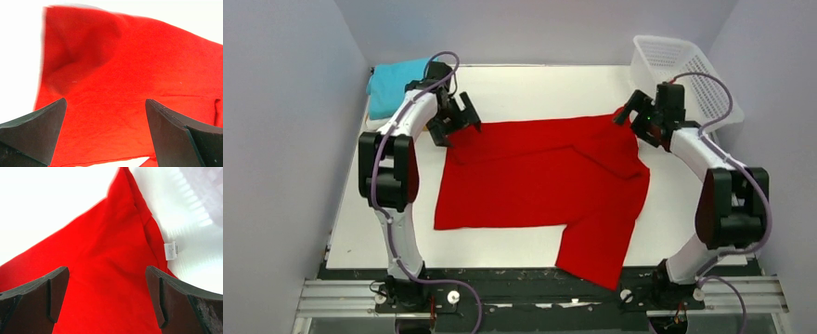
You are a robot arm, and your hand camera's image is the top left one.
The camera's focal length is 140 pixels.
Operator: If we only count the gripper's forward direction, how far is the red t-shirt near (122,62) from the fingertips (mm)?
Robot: 63 millimeters.
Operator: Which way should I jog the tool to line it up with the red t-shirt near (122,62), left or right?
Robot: Right.
